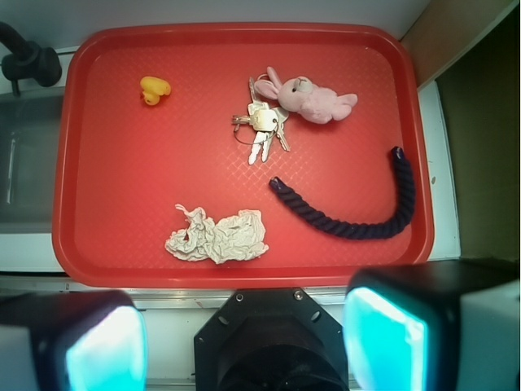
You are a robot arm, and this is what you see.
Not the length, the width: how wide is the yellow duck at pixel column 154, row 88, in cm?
3.0 centimeters.

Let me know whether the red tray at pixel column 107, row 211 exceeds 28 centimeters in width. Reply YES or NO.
YES.

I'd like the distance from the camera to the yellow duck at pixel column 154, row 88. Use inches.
11.5 inches.

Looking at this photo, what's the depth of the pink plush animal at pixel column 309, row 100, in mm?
272 millimeters.

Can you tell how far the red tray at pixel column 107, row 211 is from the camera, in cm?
28.7 centimeters.

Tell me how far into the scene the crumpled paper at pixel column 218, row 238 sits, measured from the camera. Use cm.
26.0 centimeters.

